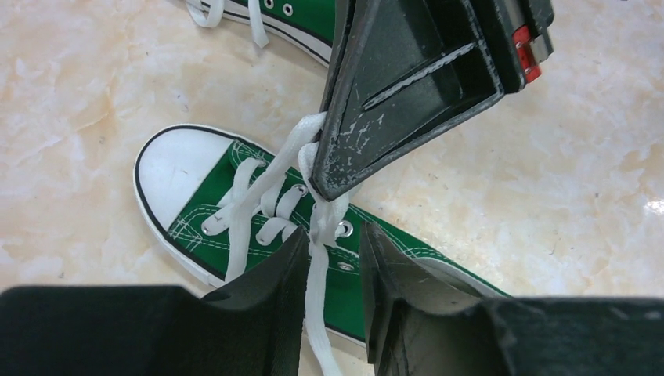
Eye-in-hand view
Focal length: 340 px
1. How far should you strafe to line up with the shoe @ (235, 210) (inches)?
2.2 inches to the left
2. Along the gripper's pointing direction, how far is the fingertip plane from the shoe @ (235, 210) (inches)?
1.2 inches
